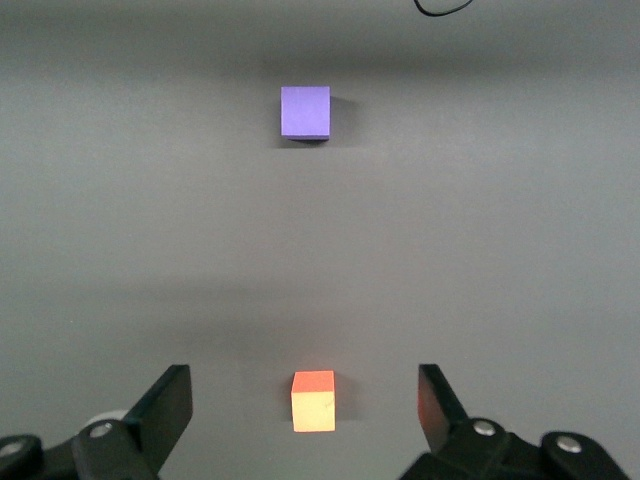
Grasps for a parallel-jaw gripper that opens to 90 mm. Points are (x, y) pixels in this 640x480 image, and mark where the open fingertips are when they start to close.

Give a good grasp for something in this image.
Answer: [[287, 400], [340, 399]]

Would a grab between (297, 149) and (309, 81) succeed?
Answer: Yes

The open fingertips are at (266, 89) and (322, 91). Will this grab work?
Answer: No

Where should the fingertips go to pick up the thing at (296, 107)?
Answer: [[276, 116], [336, 115]]

